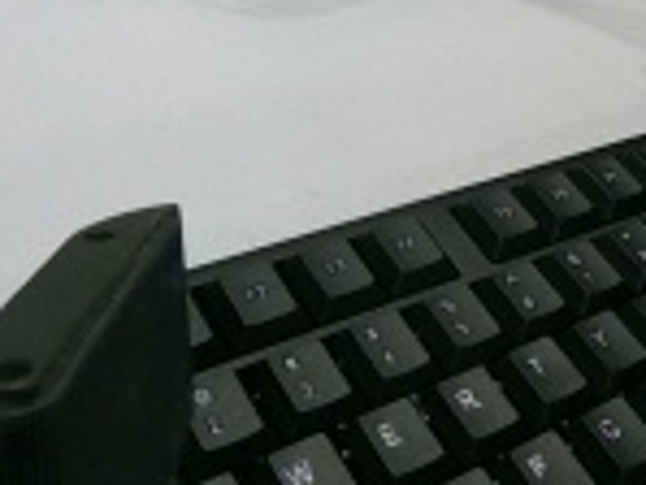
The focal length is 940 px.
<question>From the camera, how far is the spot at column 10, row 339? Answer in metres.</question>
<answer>Roughly 0.078 metres</answer>
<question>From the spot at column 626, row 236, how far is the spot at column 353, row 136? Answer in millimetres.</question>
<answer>Roughly 86 millimetres</answer>
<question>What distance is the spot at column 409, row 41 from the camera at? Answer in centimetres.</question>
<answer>Roughly 31.4 centimetres</answer>
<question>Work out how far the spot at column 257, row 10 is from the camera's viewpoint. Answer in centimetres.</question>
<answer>Roughly 31.0 centimetres</answer>
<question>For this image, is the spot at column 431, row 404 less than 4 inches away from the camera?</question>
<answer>No</answer>
